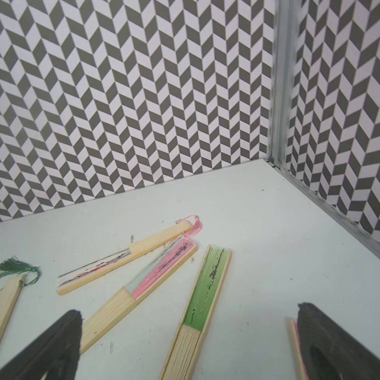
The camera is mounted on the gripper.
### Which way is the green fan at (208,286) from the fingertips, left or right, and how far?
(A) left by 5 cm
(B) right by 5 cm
(B) right by 5 cm

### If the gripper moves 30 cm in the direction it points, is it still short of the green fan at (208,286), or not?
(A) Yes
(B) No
(B) No

